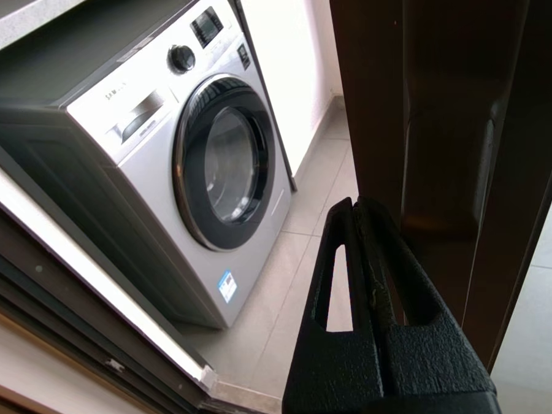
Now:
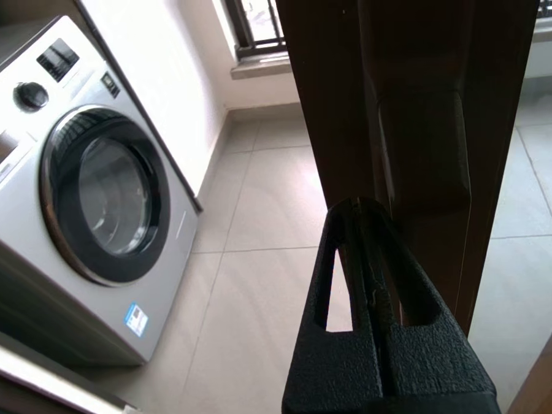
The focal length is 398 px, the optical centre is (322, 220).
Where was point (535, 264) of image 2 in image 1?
out of view
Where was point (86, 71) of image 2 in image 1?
[227, 40]
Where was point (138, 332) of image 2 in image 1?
[226, 298]
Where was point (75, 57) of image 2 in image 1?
[220, 26]
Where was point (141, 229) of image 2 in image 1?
[245, 200]
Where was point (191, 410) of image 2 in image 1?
[263, 383]
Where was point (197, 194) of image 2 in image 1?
[294, 174]
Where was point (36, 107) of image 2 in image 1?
[184, 69]
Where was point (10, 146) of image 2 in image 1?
[157, 104]
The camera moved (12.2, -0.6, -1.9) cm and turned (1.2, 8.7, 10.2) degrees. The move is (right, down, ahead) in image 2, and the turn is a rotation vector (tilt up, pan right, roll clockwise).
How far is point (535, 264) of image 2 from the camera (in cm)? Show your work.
Same point in image 1: out of view, so can't triangulate
Estimated depth ≈ 121.4 cm
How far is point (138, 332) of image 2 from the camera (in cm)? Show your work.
Same point in image 1: (226, 298)
Lens distortion: small
With the camera's turn undone = (226, 298) rotated by (-1.2, -8.7, -10.2) degrees = (176, 333)
Shift in x = 176 - 138 = 38 px
Pixels from centre = 176 - 322 = -146 px
Depth = (focal length * move right - pixels from centre * move ahead) / shift = (398 * 12.2 - (-146) * (-1.9)) / 38 = (4855.6 - 277.4) / 38 = 4578.2 / 38 = 120.5 cm
